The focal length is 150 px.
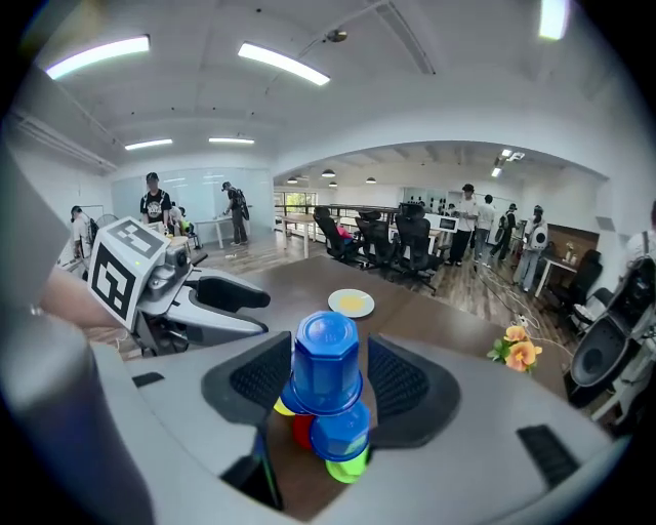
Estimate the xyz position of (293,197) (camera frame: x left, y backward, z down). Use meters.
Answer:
(1.348, -5.483, -2.328)

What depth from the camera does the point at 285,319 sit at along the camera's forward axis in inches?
17.20

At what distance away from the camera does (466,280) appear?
2137 millimetres

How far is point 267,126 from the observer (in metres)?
3.588

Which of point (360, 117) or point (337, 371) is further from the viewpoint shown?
point (360, 117)

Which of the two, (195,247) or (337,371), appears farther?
(195,247)

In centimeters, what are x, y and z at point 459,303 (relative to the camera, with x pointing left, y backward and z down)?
(-166.7, -159.7, 55.9)

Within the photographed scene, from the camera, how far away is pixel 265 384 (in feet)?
0.216

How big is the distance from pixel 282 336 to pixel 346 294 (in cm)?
48.3

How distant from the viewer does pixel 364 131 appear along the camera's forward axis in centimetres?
239.3

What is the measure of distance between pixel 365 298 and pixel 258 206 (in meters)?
5.708

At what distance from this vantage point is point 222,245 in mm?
3979

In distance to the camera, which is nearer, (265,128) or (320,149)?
(320,149)

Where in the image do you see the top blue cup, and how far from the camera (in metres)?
[327, 360], 0.081 metres

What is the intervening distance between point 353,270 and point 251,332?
67.1 cm

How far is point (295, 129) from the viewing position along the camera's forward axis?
143.65 inches

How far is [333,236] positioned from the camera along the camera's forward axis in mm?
2102

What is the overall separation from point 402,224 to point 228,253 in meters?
3.773
